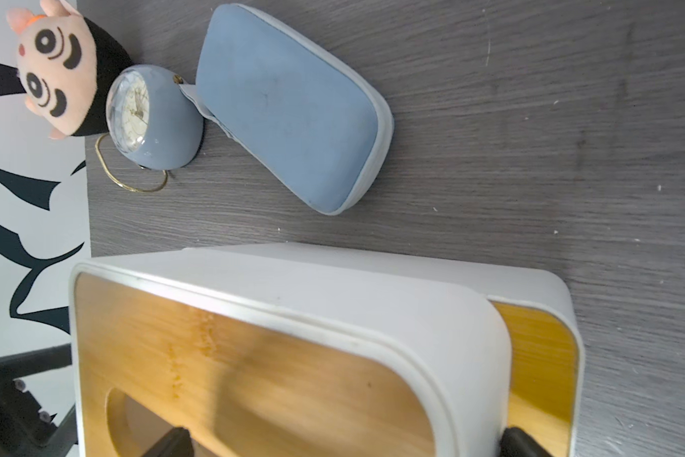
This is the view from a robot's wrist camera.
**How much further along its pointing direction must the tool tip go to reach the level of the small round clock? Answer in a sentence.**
Measured along the approach axis, the fingertips are short of the small round clock by 9.7 in.

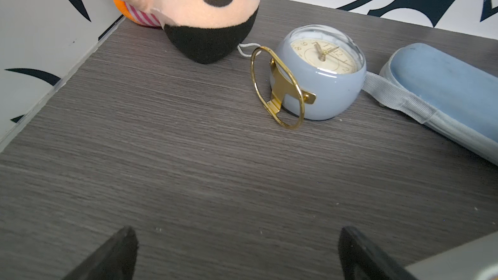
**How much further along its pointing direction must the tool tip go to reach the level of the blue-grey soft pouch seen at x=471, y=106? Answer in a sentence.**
Measured along the approach axis, the fingertips are short of the blue-grey soft pouch by 4.4 in.

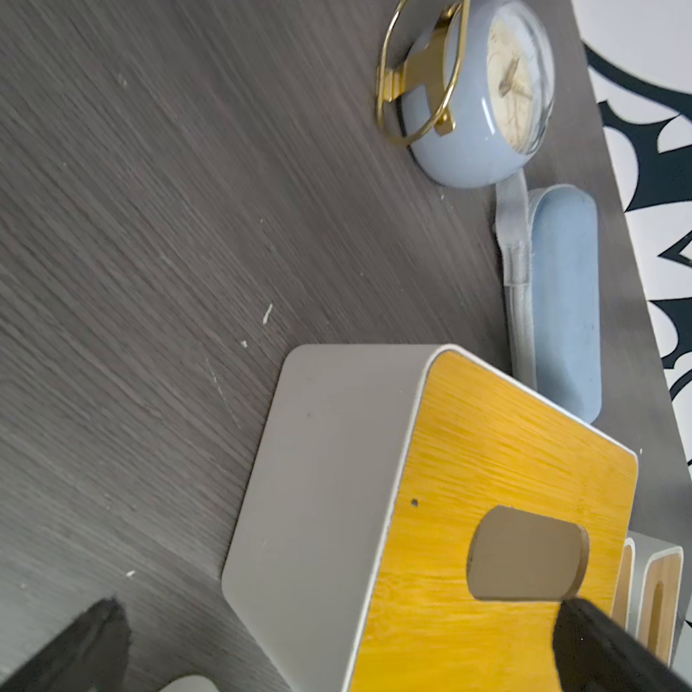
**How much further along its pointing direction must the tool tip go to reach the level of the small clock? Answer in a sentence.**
Measured along the approach axis, the fingertips are short of the small clock by 7.6 in.

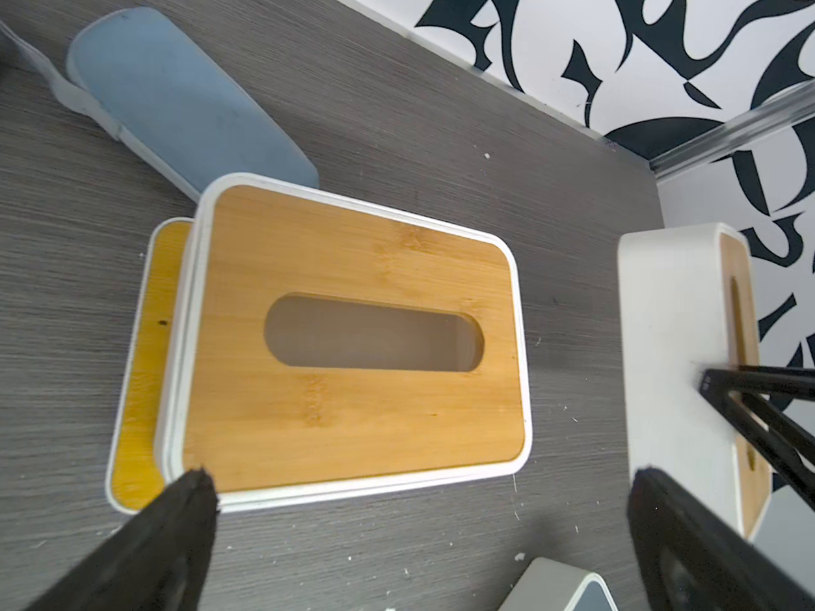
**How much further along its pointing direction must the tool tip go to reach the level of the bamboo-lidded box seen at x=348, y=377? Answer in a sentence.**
Measured along the approach axis, the fingertips are short of the bamboo-lidded box by 3.4 in.

